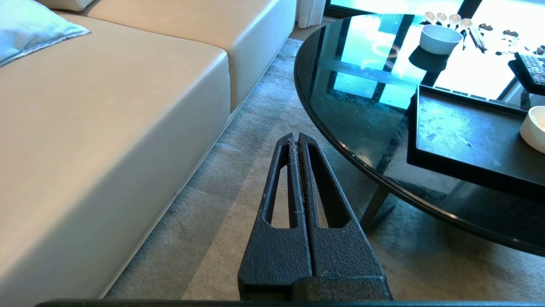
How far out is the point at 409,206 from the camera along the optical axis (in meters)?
0.987

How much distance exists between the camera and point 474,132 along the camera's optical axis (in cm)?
58.6

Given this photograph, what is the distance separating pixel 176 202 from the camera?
3.130ft

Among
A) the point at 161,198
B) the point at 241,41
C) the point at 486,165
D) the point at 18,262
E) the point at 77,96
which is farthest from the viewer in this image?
the point at 241,41

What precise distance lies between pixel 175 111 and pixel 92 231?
301mm

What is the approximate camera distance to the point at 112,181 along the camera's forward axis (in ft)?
1.677

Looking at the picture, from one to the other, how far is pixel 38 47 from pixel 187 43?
379 mm

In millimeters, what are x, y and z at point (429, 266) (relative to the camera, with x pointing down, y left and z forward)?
(325, -476, 843)

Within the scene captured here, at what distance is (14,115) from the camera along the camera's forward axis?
556mm

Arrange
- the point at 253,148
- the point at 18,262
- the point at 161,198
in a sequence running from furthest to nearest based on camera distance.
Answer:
the point at 253,148 → the point at 161,198 → the point at 18,262

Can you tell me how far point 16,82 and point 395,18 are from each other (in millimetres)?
1173

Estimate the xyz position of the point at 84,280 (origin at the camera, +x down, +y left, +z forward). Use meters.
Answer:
(0.231, 0.359, 0.528)

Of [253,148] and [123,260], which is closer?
[123,260]

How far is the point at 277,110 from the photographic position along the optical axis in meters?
1.342

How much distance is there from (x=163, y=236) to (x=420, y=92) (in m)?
0.831

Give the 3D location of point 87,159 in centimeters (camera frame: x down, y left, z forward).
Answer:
(0.0, 33.4, 50.0)

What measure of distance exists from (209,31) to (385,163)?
719mm

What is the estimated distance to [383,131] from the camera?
1.937 ft

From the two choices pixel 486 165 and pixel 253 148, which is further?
pixel 253 148

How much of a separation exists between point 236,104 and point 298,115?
0.347m

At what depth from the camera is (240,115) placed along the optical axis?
1.303 m

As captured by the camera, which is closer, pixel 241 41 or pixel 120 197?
pixel 120 197

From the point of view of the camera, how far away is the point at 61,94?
610 mm
